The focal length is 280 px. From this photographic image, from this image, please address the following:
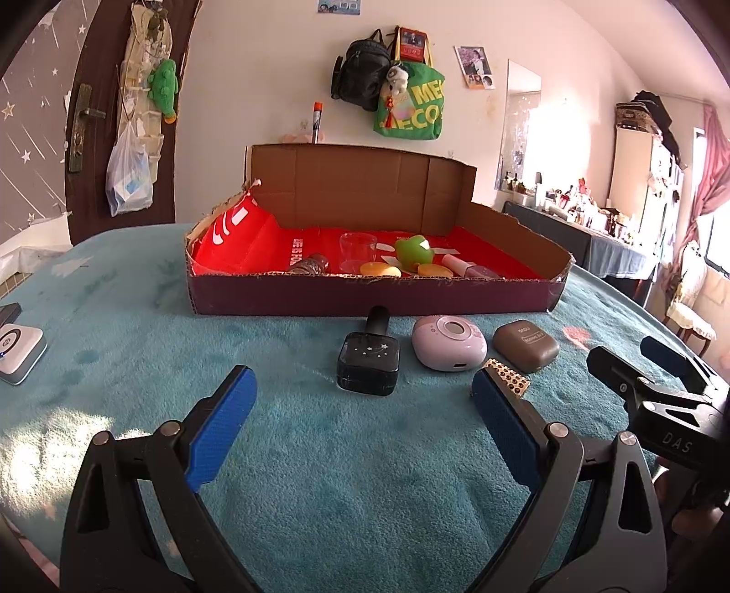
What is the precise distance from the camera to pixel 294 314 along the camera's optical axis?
0.212 meters

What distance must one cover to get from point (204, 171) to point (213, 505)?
143.0cm

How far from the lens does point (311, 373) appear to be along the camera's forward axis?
16.2 cm

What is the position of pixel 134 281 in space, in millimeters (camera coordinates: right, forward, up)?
(-249, 234, 11)

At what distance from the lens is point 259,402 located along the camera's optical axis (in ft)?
0.446

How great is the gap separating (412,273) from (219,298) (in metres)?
0.202

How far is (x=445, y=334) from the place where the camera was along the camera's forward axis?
0.568 feet

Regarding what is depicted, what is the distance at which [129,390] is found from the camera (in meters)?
0.117

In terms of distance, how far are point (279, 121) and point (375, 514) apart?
1397mm

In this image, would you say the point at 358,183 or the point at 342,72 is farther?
the point at 342,72

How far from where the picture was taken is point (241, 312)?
203mm

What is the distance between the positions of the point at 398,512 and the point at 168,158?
1469 mm

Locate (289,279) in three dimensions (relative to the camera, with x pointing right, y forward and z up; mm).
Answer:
(-50, 186, 8)

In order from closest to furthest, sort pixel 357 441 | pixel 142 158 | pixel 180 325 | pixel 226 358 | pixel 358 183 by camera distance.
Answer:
pixel 357 441 → pixel 226 358 → pixel 180 325 → pixel 358 183 → pixel 142 158

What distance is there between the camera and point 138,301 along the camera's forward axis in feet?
0.657

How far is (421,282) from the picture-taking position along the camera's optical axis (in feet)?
0.671

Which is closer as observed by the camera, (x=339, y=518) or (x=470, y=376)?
(x=339, y=518)

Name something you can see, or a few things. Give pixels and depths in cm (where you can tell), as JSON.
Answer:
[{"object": "brown eyeshadow case", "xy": [526, 347], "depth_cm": 17.6}, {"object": "shallow cardboard box", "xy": [374, 299], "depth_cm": 21.1}, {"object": "black starred bottle", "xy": [368, 365], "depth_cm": 14.8}, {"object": "clear cup", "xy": [357, 251]}, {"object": "pink oval case", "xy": [450, 342], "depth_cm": 16.9}, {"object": "green toy", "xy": [413, 250], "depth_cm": 30.2}]
